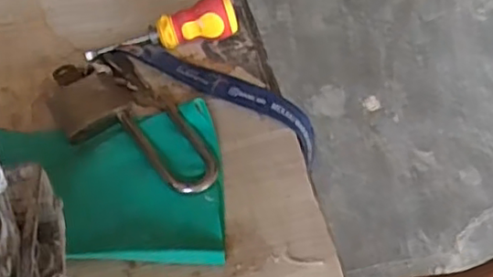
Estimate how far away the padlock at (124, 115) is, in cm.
45.5
